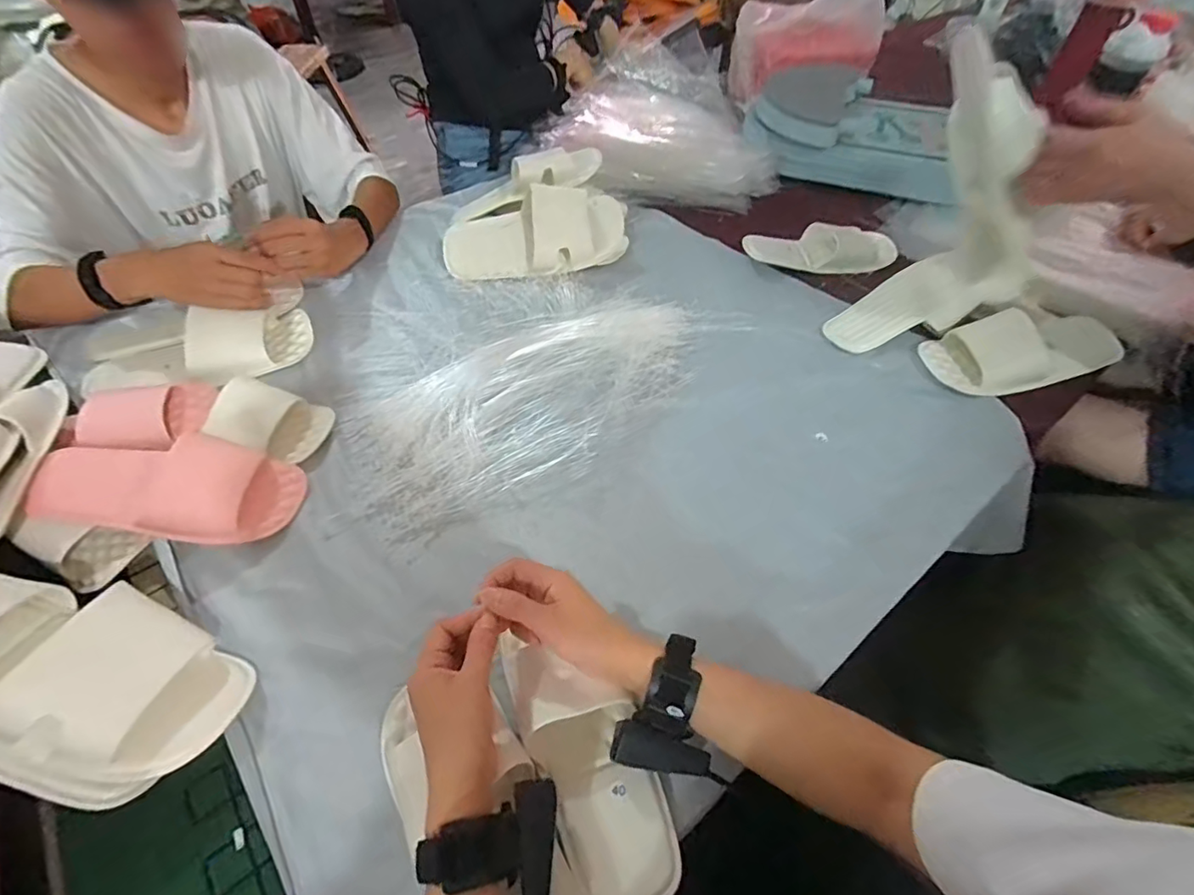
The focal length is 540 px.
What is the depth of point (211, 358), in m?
0.648
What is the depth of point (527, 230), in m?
0.755
